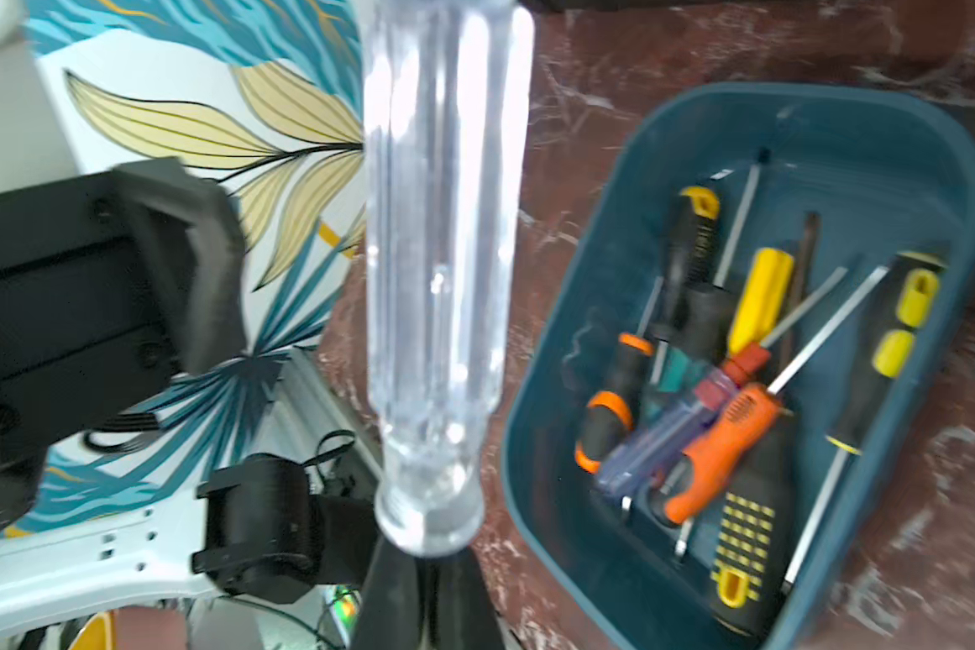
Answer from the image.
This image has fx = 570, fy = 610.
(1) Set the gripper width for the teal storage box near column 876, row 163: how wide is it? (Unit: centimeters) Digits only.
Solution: 16.6
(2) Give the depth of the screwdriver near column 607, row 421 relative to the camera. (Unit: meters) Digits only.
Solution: 0.331
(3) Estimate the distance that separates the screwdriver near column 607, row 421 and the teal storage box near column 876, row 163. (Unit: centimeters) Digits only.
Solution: 18.2
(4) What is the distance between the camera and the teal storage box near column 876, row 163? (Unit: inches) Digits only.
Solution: 10.5
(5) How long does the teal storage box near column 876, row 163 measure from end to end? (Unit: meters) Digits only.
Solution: 0.244
